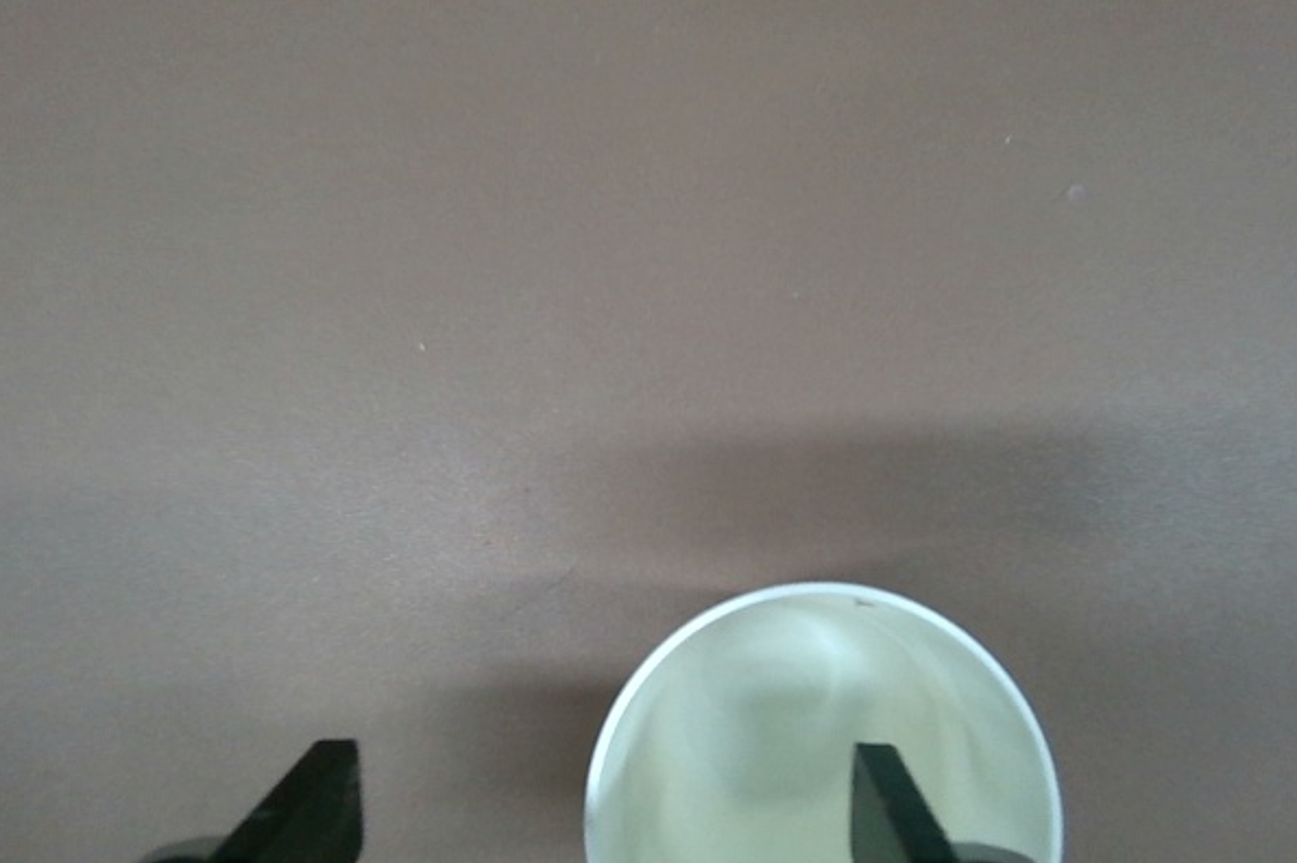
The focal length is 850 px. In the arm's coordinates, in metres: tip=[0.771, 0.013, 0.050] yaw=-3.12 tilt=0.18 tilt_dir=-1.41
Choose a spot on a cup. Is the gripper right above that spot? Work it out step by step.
Cup: pixel (718, 800)
Spot straight below the gripper: (605, 789)
Offset right in the picture: about 0.024 m
Offset up in the picture: about -0.017 m
Picture right, in the arm's axes = (cos(yaw), sin(yaw)) = (cos(-3.12), sin(-3.12)) = (-1.000, -0.022)
Picture up, in the arm's axes = (-sin(yaw), cos(yaw)) = (0.022, -1.000)
Move = offset right * picture right + offset up * picture up = 0.024 * (-1.000, -0.022) + (-0.017) * (0.022, -1.000) = (-0.024, 0.016) m
Goal = tip + move = (0.771, 0.013) + (-0.024, 0.016) = (0.747, 0.029) m
Length of the move = sqrt((-0.024)^2 + 0.016^2) = 0.029 m
Lined up (within 0.02 m)? 0.029 >= 0.02, so no
